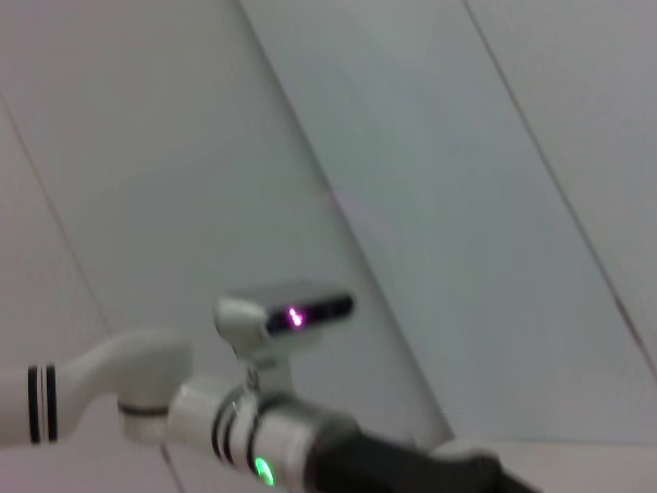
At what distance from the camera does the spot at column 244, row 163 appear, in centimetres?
Approximately 94.8cm.

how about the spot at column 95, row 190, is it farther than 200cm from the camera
No.

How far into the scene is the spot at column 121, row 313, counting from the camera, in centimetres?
Approximately 86.1cm.

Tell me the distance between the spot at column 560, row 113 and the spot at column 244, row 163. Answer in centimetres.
Approximately 48.3cm.

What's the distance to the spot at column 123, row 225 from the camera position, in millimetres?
Approximately 882mm.

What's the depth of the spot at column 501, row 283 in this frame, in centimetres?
Approximately 73.1cm.

